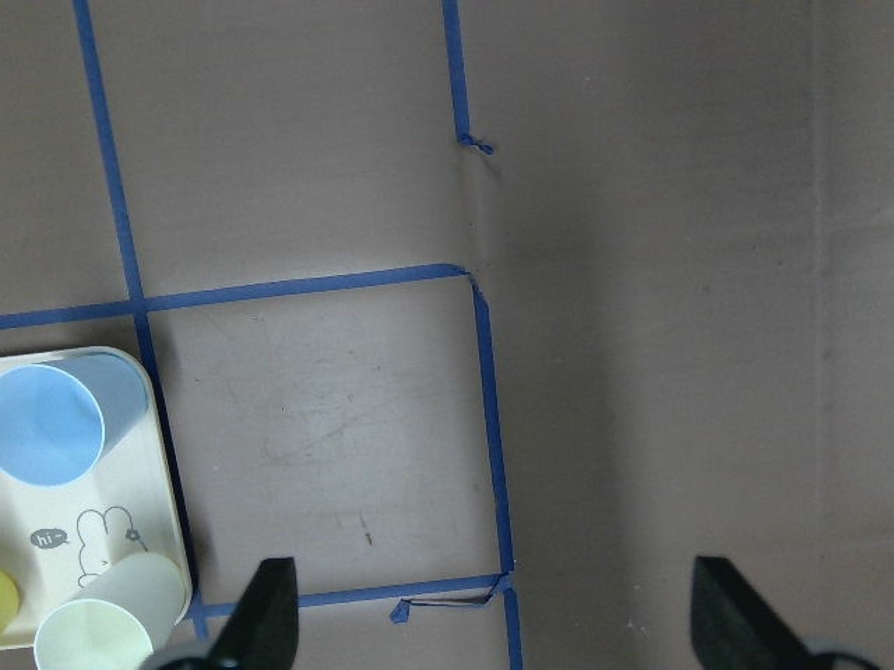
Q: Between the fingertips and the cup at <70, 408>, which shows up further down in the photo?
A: the fingertips
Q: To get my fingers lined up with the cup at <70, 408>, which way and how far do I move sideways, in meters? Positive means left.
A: 0.28
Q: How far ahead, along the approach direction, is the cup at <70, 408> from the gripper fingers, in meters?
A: 0.29
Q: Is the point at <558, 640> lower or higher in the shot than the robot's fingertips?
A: lower
